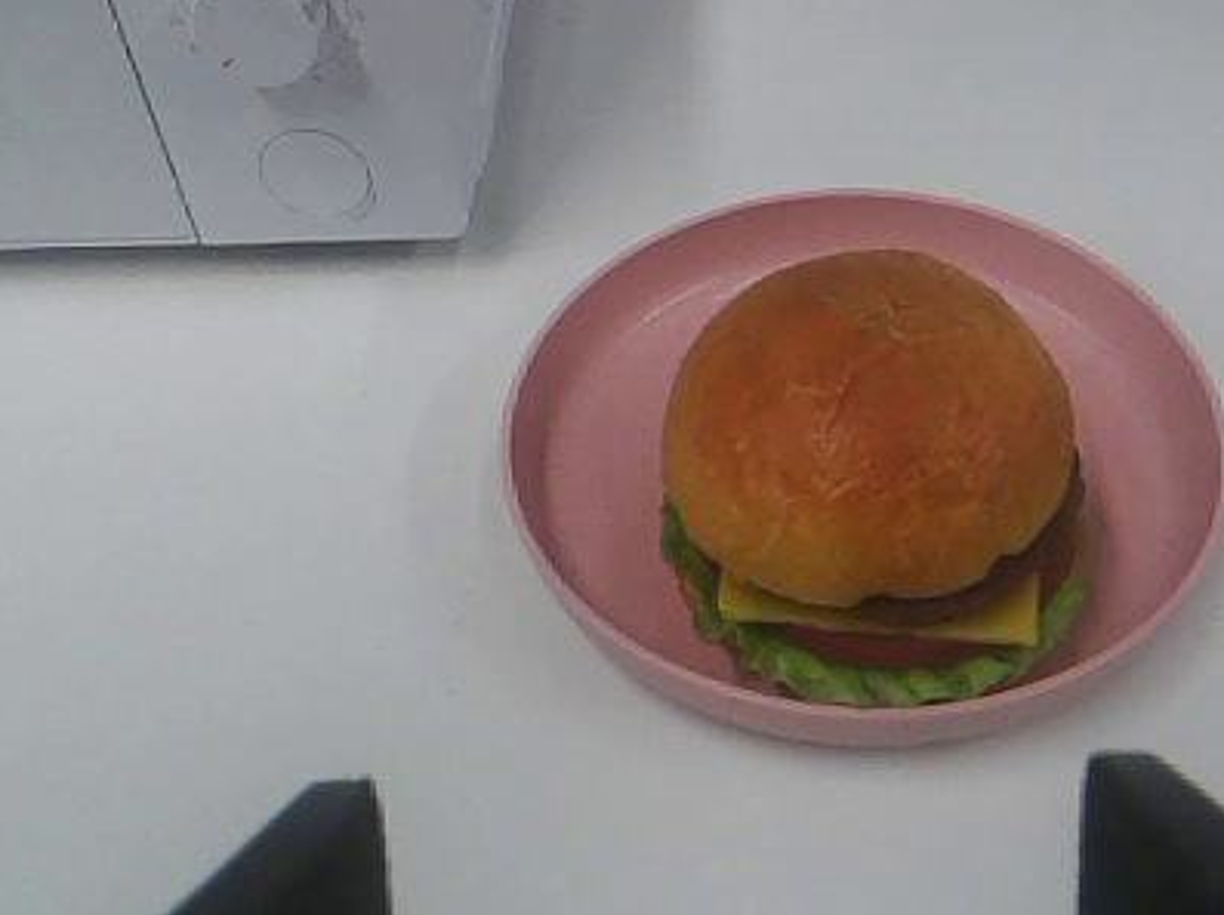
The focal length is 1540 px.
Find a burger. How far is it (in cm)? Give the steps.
Pixel: (880, 534)
Edge pixels: (877, 251), (877, 703)
Apparent span = 703 − 251 = 452 px
Real span ≈ 11.3 cm
Distance from the camera = focal length × real span ÷ apparent span = 1540 × 11.3 ÷ 452 = 38.5 cm
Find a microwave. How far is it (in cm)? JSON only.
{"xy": [38, 16], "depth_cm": 46.1}
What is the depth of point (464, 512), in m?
0.47
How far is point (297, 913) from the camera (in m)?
0.10
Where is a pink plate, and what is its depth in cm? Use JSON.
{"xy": [584, 411], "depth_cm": 47.7}
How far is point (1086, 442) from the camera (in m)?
0.47
